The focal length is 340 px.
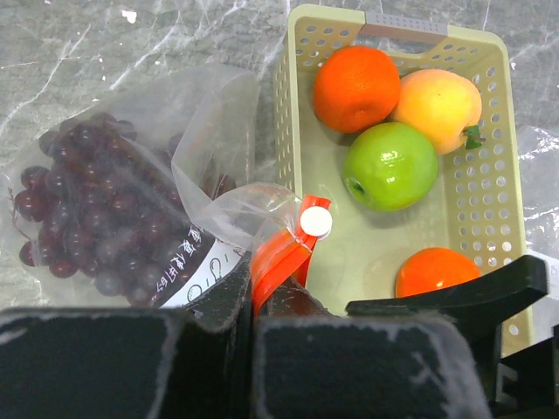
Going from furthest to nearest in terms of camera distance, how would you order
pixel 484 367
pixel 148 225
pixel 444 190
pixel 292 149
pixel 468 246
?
pixel 444 190
pixel 468 246
pixel 148 225
pixel 292 149
pixel 484 367

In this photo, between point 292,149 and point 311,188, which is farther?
point 311,188

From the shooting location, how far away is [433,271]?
1.001 feet

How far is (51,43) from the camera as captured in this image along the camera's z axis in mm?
279

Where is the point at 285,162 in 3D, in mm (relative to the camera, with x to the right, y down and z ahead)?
(5, -39, 273)

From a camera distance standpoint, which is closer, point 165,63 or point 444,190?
point 165,63

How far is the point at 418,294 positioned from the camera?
0.21 m

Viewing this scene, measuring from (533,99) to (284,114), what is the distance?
1.163 ft

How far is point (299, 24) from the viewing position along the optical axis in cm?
26.3

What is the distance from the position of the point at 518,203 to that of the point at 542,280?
16.0cm

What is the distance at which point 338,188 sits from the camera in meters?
0.34

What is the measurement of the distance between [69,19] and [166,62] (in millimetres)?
83

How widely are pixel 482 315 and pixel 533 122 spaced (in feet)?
1.17

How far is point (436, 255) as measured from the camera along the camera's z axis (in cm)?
31.5

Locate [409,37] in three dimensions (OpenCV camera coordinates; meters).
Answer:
(0.113, -0.150, 0.293)

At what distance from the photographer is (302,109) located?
13.17 inches

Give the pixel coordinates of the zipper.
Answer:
(281, 253)

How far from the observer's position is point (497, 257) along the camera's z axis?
310 millimetres
